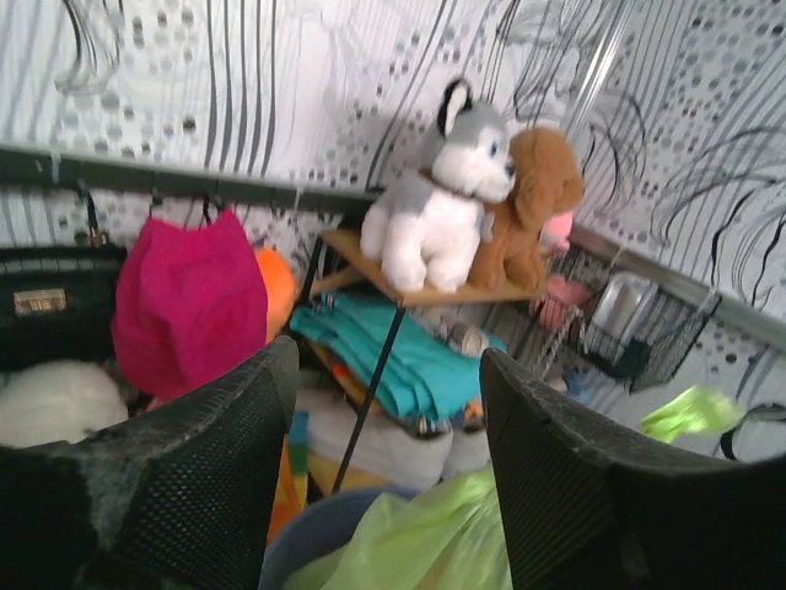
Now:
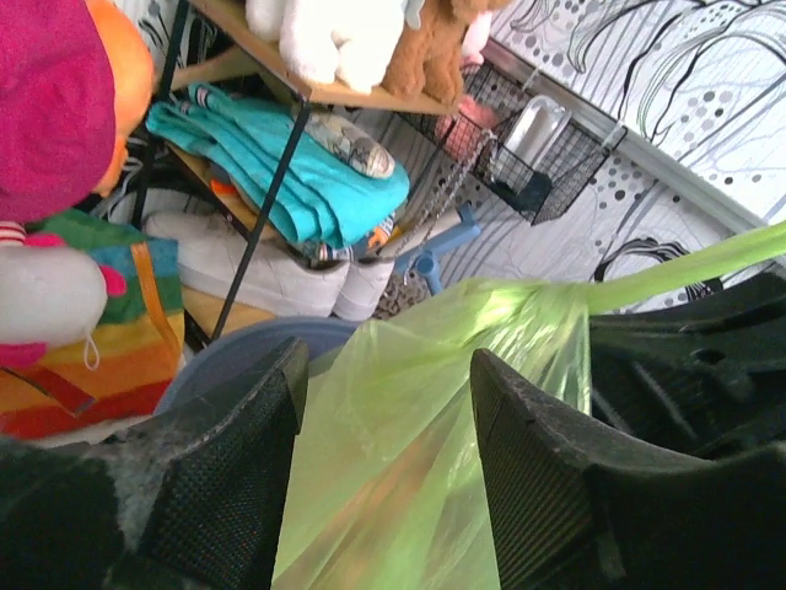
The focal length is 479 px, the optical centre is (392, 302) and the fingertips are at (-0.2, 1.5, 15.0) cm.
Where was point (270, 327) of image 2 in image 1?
[373, 492]
